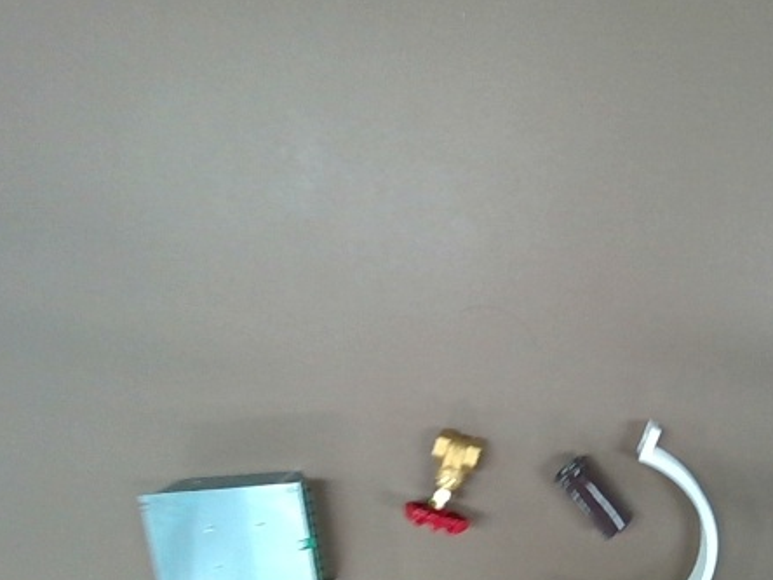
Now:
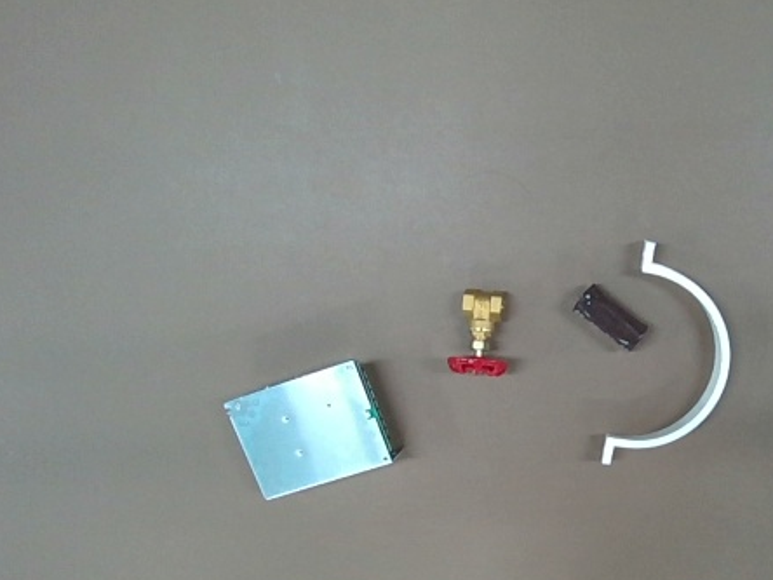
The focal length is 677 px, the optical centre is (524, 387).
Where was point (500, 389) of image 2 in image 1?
[456, 540]
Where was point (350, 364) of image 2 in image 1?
[296, 485]
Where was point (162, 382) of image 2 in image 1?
[79, 447]
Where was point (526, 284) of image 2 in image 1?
[510, 436]
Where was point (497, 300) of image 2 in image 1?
[473, 451]
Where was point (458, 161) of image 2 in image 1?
[465, 288]
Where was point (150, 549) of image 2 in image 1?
out of view
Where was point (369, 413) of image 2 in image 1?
[304, 543]
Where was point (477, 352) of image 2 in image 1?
[440, 502]
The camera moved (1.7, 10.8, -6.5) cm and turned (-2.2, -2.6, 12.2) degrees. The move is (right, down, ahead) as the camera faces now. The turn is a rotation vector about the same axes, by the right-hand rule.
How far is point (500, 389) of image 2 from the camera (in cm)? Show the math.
Match in image 1: (456, 540)
Lens distortion: small
Corrected for the turn = (456, 540) rotated by (2.2, 2.6, -12.2) degrees = (518, 520)
Shift in y = 520 - 389 = 131 px
Pixels from centre = 520 - 387 = 133 px
Depth = (focal length * move down - pixels from centre * move ahead) / shift = (677 * 10.8 - 133 * (-6.5)) / 131 = (7311.6 - (-864.5)) / 131 = 8176.1 / 131 = 62.4 cm
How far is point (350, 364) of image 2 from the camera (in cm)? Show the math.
Match in image 1: (296, 485)
Lens distortion: small
Corrected for the turn = (296, 485) rotated by (2.2, 2.6, -12.2) degrees = (353, 499)
Shift in y = 499 - 364 = 135 px
Pixels from centre = 499 - 387 = 112 px
Depth = (focal length * move down - pixels from centre * move ahead) / shift = (677 * 10.8 - 112 * (-6.5)) / 135 = (7311.6 - (-728)) / 135 = 8039.6 / 135 = 59.6 cm
